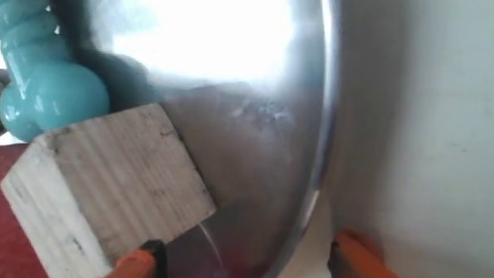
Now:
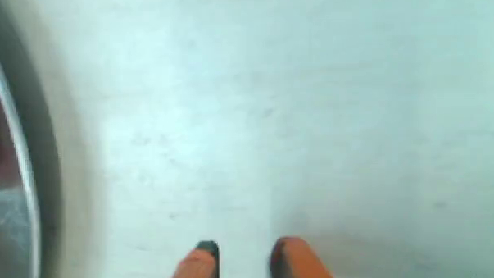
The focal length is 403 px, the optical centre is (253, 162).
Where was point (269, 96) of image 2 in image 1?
out of view
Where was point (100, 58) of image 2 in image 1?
out of view
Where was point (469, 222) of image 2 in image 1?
out of view
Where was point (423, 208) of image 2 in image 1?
out of view
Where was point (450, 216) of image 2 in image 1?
out of view
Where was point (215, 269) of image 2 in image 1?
on the gripper
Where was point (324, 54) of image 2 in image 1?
out of view
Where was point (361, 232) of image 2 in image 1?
out of view
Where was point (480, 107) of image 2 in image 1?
out of view
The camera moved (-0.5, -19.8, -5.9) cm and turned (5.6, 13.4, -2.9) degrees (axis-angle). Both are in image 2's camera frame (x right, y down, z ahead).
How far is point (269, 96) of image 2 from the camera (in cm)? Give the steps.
Match in image 1: out of view, so can't triangulate
Depth by eye ≈ 13.5 cm
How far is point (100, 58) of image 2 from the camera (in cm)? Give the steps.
Match in image 1: out of view, so can't triangulate
Depth by eye ≈ 16.0 cm
